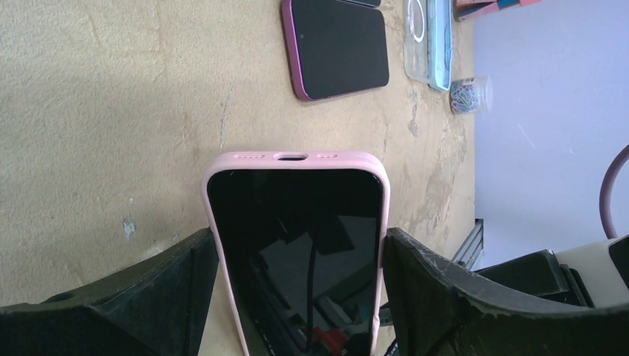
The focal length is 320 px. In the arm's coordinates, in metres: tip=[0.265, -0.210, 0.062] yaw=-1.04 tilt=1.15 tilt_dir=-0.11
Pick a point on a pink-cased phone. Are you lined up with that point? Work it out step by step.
Pink-cased phone: at (334, 159)
Where the gripper would land if lowered vertically: (302, 234)
Gap right in the image ≈ -0.008 m (measured in the arm's xy plane; from this camera angle, the point appears right of the landing spot)
Gap up in the image ≈ 0.034 m
Image right, in the arm's axes = (cos(yaw), sin(yaw)) = (cos(-1.04), sin(-1.04)) = (0.506, -0.862)
Image up, in the arm's axes = (-sin(yaw), cos(yaw)) = (0.862, 0.506)
Move = gap right * image right + gap up * image up = -0.008 * (0.506, -0.862) + 0.034 * (0.862, 0.506) = (0.025, 0.024) m
New position = tip + move = (0.265, -0.210) + (0.025, 0.024) = (0.290, -0.186) m
Length of the move = sqrt(0.025^2 + 0.024^2) = 0.035 m
Lined up (within 0.02 m)? 0.035 >= 0.02, so no
